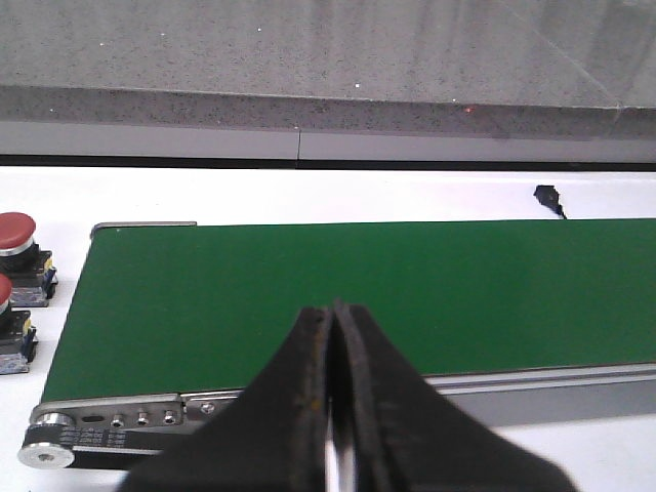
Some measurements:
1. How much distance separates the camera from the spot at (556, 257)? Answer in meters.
The depth is 0.422 m.
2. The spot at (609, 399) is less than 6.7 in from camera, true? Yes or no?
no
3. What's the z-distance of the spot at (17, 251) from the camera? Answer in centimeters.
38.1 cm, roughly.
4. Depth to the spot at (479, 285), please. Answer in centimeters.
38.9 cm.
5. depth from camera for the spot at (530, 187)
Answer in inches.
24.6 in, roughly.
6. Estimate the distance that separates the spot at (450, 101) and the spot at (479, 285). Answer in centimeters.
Best guess: 26.1 cm.
